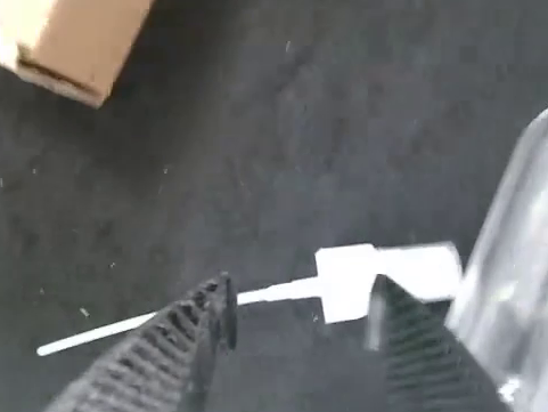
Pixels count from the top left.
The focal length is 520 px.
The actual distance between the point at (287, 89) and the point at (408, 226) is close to 6.2 cm.
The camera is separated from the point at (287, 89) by 17.9 cm.
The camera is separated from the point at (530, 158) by 16.4 cm.
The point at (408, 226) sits 17.3 cm from the camera.
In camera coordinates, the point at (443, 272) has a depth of 16.9 cm.
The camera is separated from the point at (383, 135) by 17.4 cm.
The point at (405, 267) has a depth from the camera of 17.1 cm.
